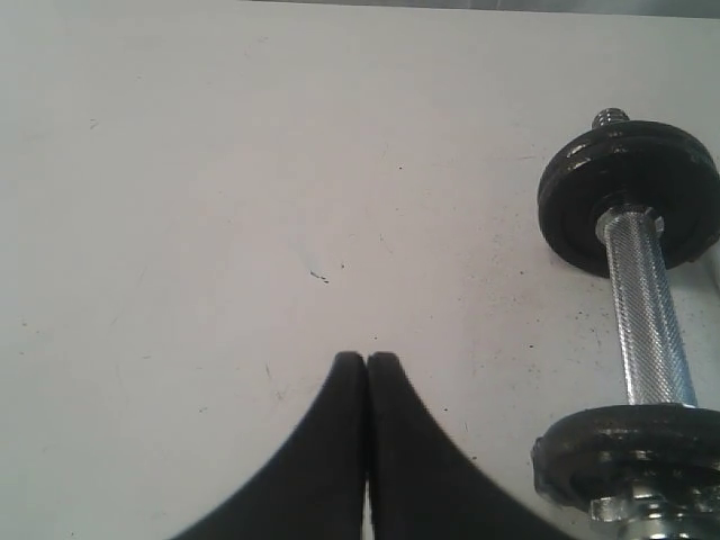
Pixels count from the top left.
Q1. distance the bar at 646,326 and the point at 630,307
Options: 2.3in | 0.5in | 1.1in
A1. 0.5in

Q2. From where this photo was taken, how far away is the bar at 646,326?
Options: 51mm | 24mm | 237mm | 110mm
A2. 237mm

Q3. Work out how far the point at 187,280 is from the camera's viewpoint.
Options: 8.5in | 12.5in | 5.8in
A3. 12.5in

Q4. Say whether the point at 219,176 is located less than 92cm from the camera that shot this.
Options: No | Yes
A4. Yes

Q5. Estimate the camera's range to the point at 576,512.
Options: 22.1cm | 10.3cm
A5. 22.1cm

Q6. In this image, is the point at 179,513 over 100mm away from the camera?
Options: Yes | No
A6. Yes

